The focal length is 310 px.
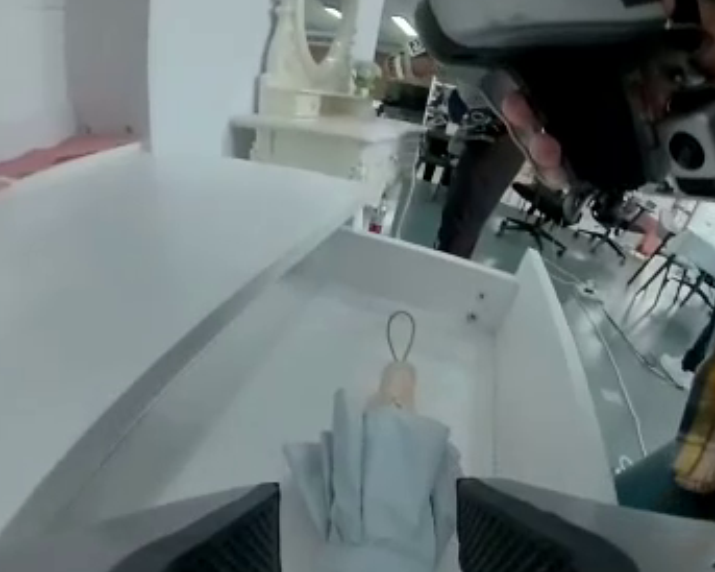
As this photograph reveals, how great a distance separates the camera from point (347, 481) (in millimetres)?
150

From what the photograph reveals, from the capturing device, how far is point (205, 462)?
200mm

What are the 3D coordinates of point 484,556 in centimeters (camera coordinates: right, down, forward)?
(3.5, 7.3, 6.4)

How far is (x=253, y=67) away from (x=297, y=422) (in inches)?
43.04

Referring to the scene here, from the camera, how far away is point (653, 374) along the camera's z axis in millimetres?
1469

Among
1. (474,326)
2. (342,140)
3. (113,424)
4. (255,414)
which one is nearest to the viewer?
(113,424)

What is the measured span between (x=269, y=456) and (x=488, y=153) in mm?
1212

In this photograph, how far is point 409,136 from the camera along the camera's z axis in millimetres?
1301

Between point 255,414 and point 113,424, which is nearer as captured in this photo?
point 113,424

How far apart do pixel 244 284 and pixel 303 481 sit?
0.119 m

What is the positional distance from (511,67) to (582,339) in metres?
2.091

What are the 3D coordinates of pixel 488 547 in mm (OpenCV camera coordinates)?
(35, 69, 62)

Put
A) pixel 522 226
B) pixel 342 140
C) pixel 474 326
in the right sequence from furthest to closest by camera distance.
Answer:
pixel 522 226 → pixel 342 140 → pixel 474 326

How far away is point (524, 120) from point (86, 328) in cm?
22.0

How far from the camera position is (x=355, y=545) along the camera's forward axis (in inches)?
5.00

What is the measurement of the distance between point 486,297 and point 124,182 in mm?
431

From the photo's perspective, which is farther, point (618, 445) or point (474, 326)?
point (618, 445)

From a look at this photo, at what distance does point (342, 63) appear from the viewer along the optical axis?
4.401 ft

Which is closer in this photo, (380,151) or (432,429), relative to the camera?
(432,429)

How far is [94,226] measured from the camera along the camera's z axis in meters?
0.209

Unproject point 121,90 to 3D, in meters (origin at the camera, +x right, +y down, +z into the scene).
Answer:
(-0.367, -0.318, 0.402)

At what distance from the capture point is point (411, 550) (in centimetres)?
12.6

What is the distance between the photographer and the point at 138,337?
12.5cm
